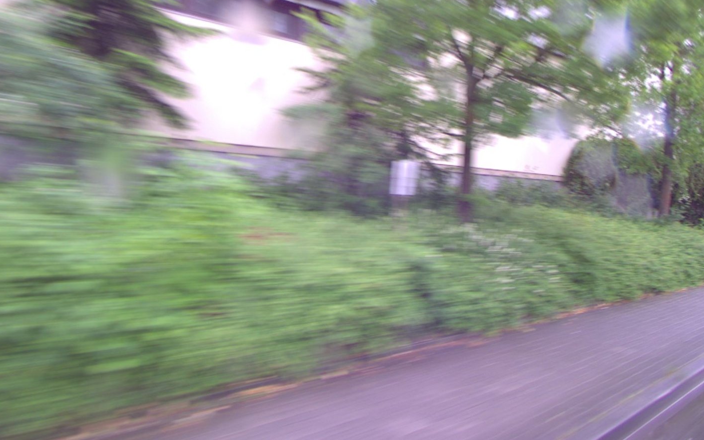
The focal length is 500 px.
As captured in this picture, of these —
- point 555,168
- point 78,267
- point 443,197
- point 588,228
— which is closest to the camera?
point 78,267

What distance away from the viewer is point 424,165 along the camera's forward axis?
1112cm

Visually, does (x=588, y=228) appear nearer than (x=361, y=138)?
No

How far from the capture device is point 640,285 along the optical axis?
851 centimetres

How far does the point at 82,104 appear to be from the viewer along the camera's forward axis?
526 cm

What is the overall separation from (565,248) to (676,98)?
746 cm

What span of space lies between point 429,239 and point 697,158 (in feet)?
41.0

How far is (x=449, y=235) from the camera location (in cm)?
664

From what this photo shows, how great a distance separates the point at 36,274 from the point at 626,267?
8.33m

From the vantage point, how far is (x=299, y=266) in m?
4.49

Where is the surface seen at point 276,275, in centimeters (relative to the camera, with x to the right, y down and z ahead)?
(-65, 46, 429)

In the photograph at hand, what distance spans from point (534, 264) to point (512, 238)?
21.6 inches

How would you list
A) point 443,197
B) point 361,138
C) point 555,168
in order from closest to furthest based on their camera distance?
1. point 361,138
2. point 443,197
3. point 555,168

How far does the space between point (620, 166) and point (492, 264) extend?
1007cm

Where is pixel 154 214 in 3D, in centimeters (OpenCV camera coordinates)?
(-154, -4, 388)

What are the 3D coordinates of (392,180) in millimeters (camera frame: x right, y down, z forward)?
(917, -875, 11251)

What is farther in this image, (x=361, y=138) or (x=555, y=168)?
(x=555, y=168)

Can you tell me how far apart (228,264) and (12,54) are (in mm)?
2563

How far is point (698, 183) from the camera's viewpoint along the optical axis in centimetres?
1734

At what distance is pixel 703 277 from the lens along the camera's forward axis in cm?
1064

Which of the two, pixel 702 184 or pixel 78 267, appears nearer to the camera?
pixel 78 267

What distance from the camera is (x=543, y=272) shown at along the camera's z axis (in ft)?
22.2

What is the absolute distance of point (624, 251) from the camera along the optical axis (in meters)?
8.87
